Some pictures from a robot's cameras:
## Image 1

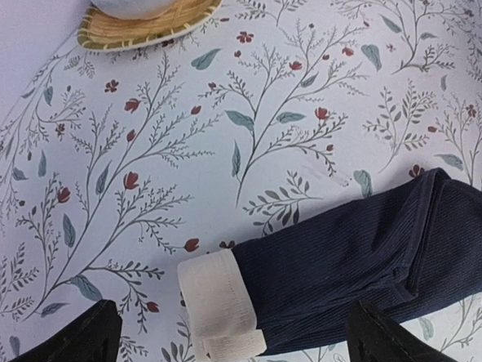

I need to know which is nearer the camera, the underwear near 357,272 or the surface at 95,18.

The underwear near 357,272.

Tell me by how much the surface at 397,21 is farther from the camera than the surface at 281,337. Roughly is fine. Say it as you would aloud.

Eight centimetres.

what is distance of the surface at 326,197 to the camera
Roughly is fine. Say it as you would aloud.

Twenty centimetres.

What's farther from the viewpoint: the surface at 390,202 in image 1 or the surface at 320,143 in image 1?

The surface at 320,143 in image 1.

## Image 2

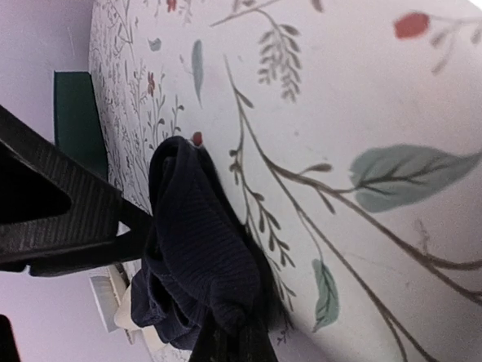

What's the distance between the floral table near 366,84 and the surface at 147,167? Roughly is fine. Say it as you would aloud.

Nineteen centimetres.

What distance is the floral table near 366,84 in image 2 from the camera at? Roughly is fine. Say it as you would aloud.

Six centimetres.

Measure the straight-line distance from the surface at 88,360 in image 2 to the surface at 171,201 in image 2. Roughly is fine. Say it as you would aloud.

Sixty-two centimetres.

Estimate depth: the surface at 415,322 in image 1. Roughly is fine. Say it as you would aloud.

Sixteen centimetres.

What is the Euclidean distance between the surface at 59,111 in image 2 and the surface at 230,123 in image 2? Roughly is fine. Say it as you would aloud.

Forty-six centimetres.

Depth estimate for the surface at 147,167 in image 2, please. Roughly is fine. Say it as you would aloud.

Twenty-one centimetres.

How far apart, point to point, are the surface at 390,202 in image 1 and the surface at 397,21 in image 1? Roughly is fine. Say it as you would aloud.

Twenty-one centimetres.

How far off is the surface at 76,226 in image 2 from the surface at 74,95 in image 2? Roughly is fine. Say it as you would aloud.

Fifty-one centimetres.

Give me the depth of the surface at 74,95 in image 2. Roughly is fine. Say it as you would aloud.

Forty-six centimetres.

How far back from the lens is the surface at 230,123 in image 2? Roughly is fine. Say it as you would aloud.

Eleven centimetres.

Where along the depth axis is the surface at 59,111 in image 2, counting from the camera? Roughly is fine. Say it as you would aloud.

Forty-one centimetres.

